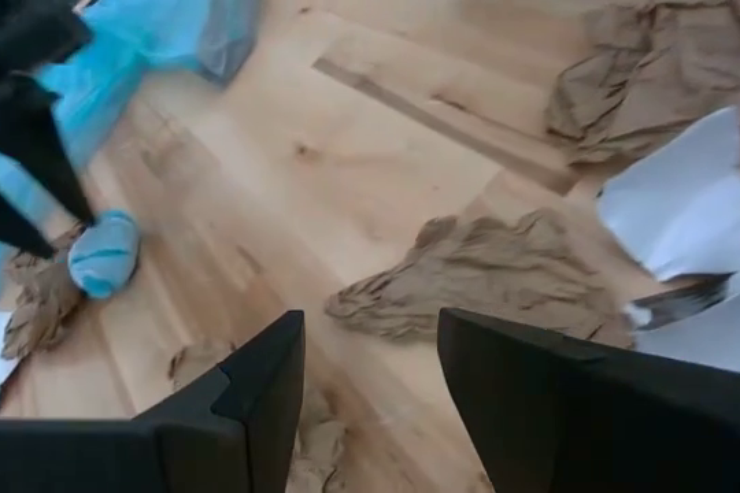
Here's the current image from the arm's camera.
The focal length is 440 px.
Are my fingertips within 14 centimetres of the light-blue bag at (192, 34)?

nope

